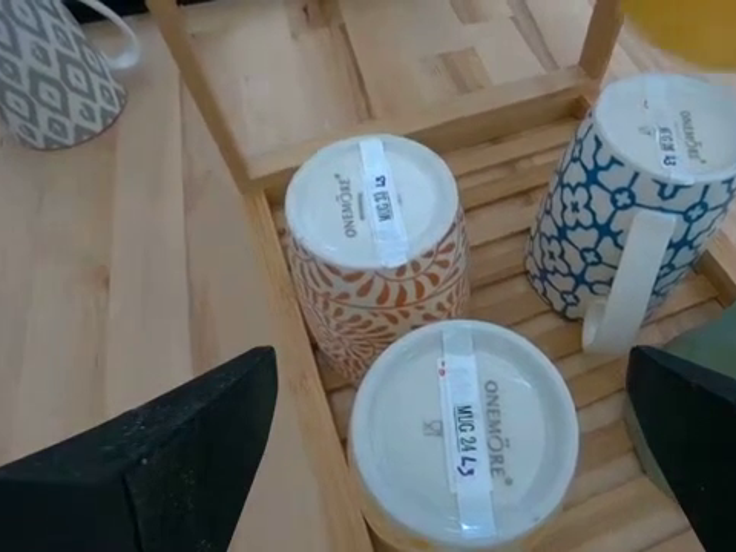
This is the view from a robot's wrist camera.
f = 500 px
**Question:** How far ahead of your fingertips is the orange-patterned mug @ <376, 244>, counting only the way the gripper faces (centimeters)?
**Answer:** Something like 7 cm.

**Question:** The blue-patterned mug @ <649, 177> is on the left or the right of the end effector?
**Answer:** Right, that's it.

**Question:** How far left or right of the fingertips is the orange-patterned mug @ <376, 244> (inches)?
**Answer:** 1 in left or so.

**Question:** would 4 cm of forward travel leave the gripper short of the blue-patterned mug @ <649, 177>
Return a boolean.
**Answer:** true

